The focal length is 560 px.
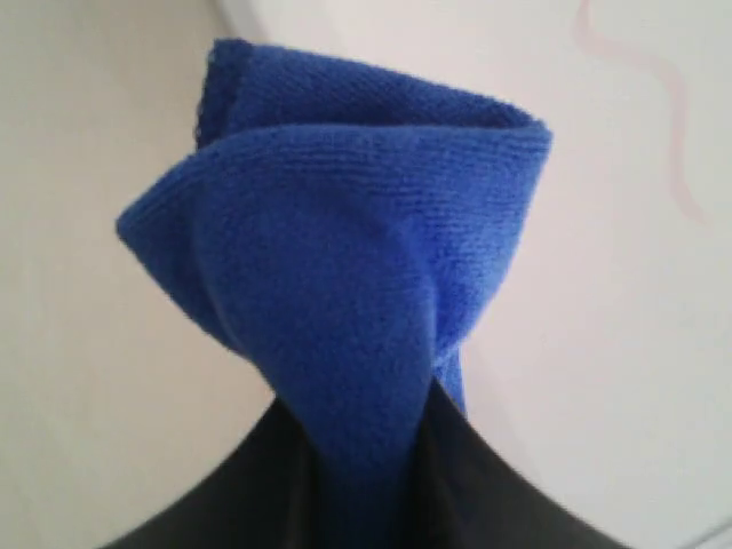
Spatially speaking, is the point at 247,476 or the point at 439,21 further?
the point at 439,21

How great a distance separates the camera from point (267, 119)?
0.096 meters

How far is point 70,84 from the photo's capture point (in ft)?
0.803

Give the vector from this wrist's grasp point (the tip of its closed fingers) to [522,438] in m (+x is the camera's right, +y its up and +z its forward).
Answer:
(0.067, -0.047, 0.118)

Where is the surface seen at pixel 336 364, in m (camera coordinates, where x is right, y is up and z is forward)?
(-0.004, -0.016, 0.080)

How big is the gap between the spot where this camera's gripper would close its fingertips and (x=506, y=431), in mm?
139

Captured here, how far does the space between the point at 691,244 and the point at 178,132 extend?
0.744 ft

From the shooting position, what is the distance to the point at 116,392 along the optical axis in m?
0.233

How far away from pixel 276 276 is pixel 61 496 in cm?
20.6

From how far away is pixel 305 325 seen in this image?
0.263 feet

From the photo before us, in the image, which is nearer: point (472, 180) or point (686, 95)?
point (472, 180)

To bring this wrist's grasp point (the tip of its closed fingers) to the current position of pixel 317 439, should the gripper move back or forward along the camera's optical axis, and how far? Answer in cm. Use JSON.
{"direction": "back", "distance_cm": 3.8}

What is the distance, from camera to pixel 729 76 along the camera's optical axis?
25.2 centimetres

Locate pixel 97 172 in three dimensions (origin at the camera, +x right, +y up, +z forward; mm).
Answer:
(-113, 33, 241)

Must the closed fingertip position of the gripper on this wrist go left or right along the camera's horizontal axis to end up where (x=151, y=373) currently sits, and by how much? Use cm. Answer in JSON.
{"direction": "left", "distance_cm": 8.7}

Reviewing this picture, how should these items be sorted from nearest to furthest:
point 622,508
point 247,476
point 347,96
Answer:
point 247,476, point 347,96, point 622,508

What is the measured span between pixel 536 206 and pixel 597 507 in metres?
0.128

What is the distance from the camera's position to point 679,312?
0.244 m

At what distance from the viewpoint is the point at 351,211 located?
0.083 m

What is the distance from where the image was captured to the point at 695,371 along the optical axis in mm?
242

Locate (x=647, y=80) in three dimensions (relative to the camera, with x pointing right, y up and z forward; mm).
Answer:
(125, 75, 251)

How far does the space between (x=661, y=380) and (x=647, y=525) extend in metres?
0.060

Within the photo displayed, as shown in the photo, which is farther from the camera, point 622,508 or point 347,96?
point 622,508

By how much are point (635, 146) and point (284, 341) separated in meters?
0.220

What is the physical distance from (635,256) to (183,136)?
20.2 centimetres

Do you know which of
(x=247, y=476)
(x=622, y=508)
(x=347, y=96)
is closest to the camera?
(x=247, y=476)

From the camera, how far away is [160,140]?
24.4cm
